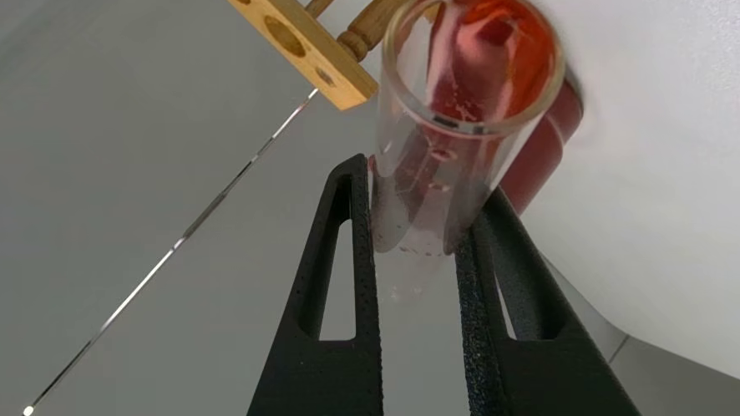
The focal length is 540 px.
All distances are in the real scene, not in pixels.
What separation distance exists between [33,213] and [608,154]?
388mm

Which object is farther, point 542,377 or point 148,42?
point 148,42

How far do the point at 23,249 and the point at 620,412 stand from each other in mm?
423

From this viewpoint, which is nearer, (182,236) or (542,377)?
(542,377)

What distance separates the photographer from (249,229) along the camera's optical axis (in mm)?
442

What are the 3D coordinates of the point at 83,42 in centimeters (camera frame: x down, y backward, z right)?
(-12.1, -38.5, -20.9)

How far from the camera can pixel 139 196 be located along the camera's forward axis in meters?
0.411

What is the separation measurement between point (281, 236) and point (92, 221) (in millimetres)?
145

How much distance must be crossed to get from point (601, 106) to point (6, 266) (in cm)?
40.5

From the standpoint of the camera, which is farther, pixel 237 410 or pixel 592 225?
pixel 237 410

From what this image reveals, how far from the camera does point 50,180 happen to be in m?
0.387

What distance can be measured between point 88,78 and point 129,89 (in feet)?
0.095

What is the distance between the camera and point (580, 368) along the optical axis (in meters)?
0.077

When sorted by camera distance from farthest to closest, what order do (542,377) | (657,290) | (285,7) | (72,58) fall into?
1. (657,290)
2. (72,58)
3. (285,7)
4. (542,377)

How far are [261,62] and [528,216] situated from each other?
264mm

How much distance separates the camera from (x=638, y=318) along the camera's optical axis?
1.646ft

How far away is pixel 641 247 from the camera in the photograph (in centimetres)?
37.2

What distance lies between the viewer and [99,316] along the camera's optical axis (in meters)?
0.411

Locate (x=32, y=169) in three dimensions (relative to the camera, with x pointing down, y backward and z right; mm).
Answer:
(-27, -382, -243)

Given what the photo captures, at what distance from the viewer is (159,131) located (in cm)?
41.1

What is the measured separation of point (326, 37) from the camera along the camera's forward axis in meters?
0.214

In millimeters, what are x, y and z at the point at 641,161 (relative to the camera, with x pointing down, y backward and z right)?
(-25, -286, 144)

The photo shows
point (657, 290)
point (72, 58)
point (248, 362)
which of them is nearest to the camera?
point (72, 58)
